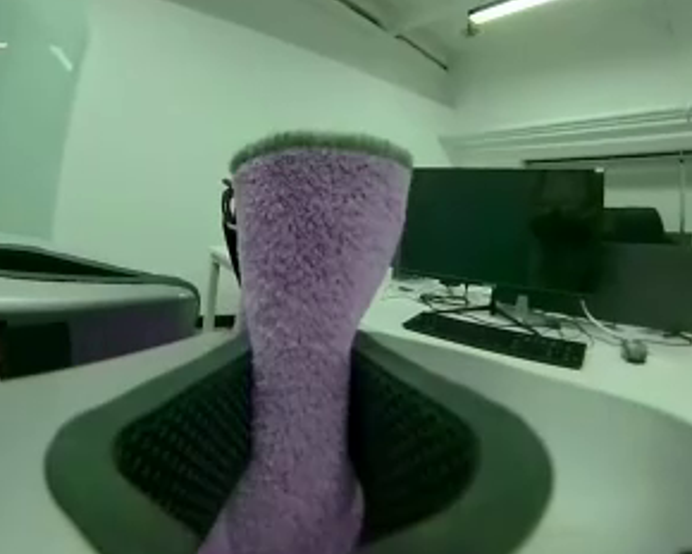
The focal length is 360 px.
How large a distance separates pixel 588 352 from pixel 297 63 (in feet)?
10.260

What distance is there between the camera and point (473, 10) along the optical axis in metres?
2.548

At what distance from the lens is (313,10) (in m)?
2.897

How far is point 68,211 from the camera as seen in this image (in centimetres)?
194.0

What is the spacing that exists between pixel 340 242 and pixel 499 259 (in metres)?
1.091

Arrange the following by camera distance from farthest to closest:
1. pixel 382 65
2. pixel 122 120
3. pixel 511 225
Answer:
pixel 382 65, pixel 122 120, pixel 511 225

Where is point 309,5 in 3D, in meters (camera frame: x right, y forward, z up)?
(-0.321, 2.853, 2.635)

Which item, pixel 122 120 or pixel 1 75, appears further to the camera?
pixel 122 120

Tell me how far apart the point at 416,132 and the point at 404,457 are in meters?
4.463

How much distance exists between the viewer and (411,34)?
3.803 meters

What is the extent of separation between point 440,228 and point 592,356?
1.900 feet

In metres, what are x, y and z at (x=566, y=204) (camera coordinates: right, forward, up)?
(0.632, 0.953, 0.171)

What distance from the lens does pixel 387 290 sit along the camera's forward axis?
148.5 centimetres

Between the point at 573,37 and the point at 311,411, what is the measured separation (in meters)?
4.599

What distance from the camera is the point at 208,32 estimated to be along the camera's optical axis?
2.278 metres

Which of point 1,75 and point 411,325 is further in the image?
point 1,75

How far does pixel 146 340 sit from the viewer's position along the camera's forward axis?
4.98 inches

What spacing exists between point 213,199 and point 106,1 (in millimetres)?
1742

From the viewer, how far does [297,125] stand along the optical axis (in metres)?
2.981

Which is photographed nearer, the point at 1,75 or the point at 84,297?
the point at 84,297

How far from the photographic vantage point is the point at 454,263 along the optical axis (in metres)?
1.166

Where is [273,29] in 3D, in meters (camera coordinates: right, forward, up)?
(-0.632, 2.647, 2.176)

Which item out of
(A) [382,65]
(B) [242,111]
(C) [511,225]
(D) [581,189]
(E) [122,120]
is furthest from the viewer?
(A) [382,65]
